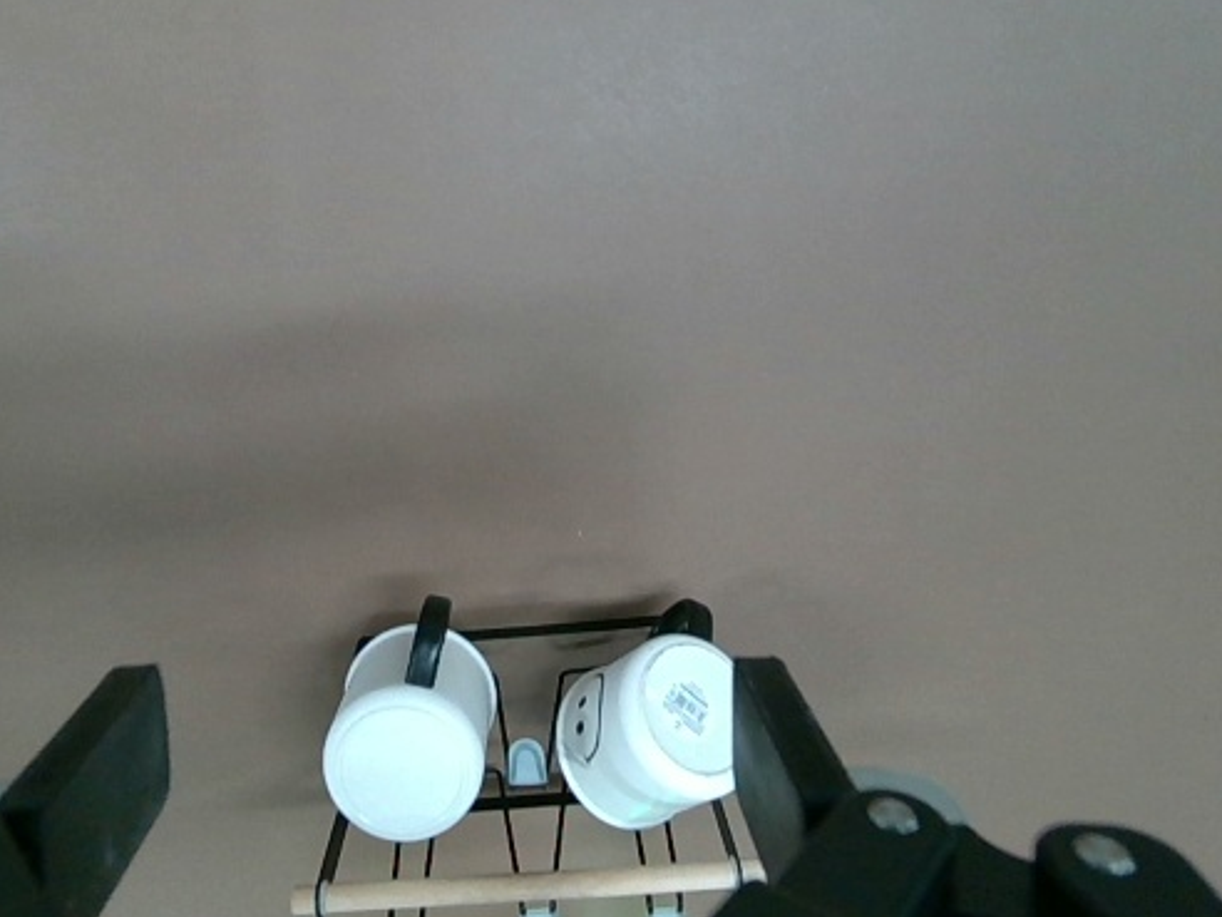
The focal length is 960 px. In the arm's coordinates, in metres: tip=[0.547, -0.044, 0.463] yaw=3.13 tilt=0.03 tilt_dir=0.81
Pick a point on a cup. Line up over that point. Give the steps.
Cup: at (406, 739)
Where the gripper would land: (505, 321)
Gap right in the picture ≈ -0.051 m
Gap up in the picture ≈ -0.189 m
Picture right, in the arm's axes = (cos(yaw), sin(yaw)) = (cos(3.13), sin(3.13)) = (-1.000, 0.012)
Picture up, in the arm's axes = (-sin(yaw), cos(yaw)) = (-0.012, -1.000)
Move = gap right · picture right + gap up · picture up = -0.051 · (-1.000, 0.012) + (-0.189) · (-0.012, -1.000) = (0.053, 0.188) m
New position = tip + move = (0.547, -0.044) + (0.053, 0.188) = (0.600, 0.144) m
Distance to move = √(0.053² + 0.188²) = 0.195 m
Lined up before moving (within 0.02 m)? 0.195 ≥ 0.02, so no
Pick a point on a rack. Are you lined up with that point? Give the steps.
Rack: at (661, 883)
Where the gripper would land: (505, 321)
Gap right in the picture ≈ 0.078 m
Gap up in the picture ≈ -0.271 m
Picture right, in the arm's axes = (cos(yaw), sin(yaw)) = (cos(3.13), sin(3.13)) = (-1.000, 0.012)
Picture up, in the arm's axes = (-sin(yaw), cos(yaw)) = (-0.012, -1.000)
Move = gap right · picture right + gap up · picture up = 0.078 · (-1.000, 0.012) + (-0.271) · (-0.012, -1.000) = (-0.075, 0.272) m
New position = tip + move = (0.547, -0.044) + (-0.075, 0.272) = (0.472, 0.228) m
Distance to move = √((-0.075)² + 0.272²) = 0.282 m
Lined up (within 0.02 m)? 0.282 ≥ 0.02, so no
